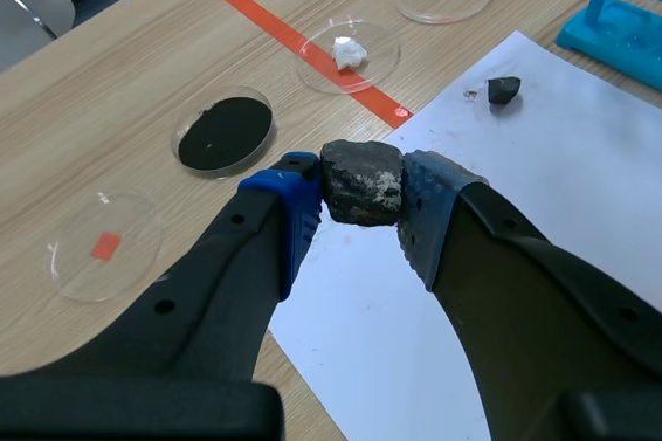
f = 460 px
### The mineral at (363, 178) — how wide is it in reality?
roughly 24 mm

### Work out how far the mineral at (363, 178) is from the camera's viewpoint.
roughly 137 mm

